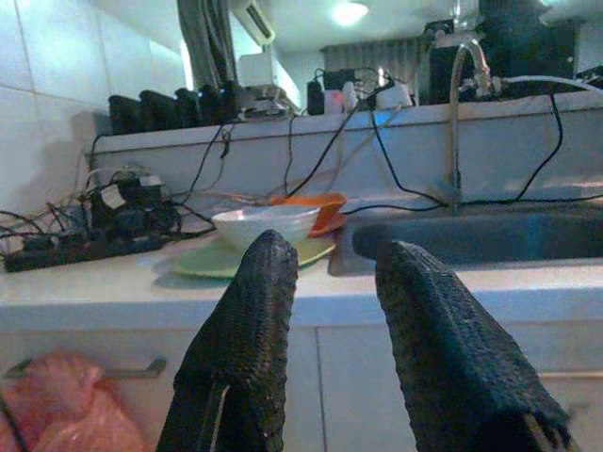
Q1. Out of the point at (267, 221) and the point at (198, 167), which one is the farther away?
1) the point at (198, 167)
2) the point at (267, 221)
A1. 1)

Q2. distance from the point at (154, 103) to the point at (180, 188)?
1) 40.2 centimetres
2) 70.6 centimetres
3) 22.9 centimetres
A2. 3)

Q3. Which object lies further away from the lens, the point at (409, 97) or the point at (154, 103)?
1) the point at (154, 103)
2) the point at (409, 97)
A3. 1)

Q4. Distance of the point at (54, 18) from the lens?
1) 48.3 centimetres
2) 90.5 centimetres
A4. 2)

